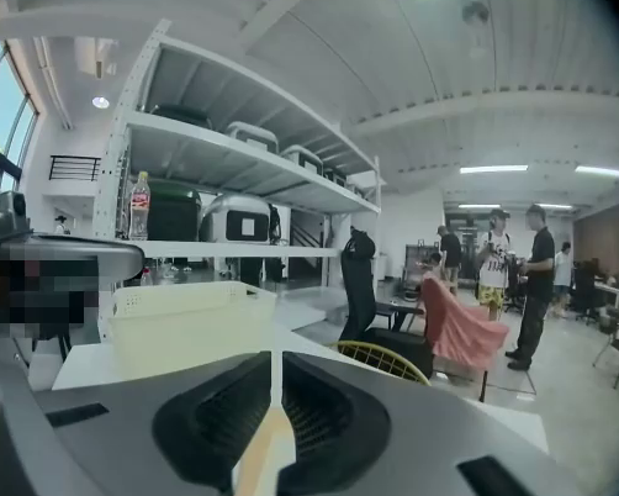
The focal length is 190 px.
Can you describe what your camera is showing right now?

I see a bright indoor workspace with white metal shelves holding cases, a pale yellow plastic basket on a white table, and several people standing in the background.

depth from camera for the basket at x=194, y=320
I need it in centimetres. Round it.

27 cm

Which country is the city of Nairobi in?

Nairobi is in Kenya.

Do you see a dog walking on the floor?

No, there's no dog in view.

What distance separates the spot at pixel x=173, y=133 from the camera? I need it in centimetres. Round it.

47 cm

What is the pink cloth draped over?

A chair.

Checking: how far is the spot at pixel x=253, y=179 from the basket at x=194, y=320? I need it in centimetres. Round it.

97 cm

